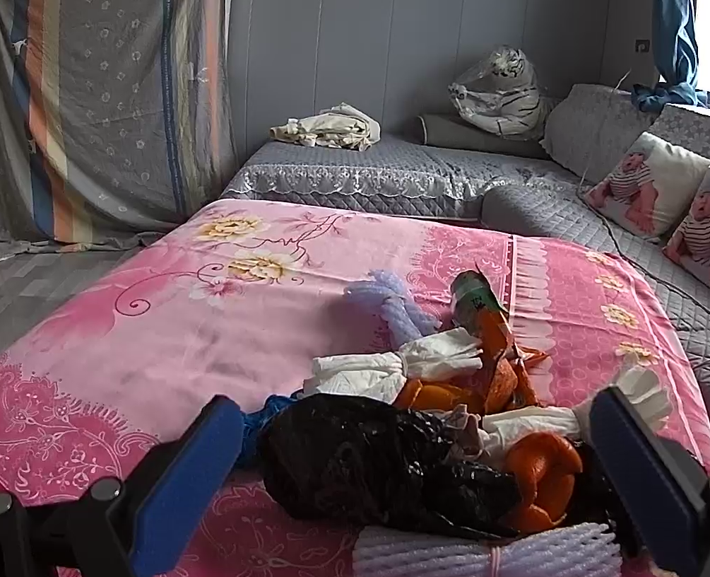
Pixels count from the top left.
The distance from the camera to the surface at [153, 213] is two thousand twenty-five millimetres.
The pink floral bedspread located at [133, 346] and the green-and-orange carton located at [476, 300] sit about three hundred forty-seven millimetres from each other.
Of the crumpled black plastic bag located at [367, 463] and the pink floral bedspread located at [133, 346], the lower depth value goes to the crumpled black plastic bag.
